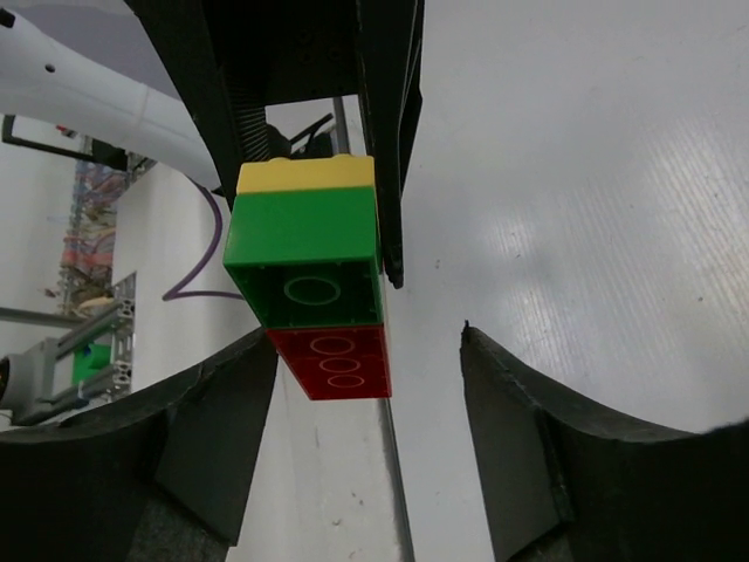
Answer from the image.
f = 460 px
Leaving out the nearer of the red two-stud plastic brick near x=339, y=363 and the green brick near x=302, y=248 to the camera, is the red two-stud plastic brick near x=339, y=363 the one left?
Yes.

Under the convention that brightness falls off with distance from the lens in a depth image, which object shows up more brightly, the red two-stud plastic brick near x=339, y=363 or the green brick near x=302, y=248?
The green brick.

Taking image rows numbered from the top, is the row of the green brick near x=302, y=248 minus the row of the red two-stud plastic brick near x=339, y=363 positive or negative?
Negative.

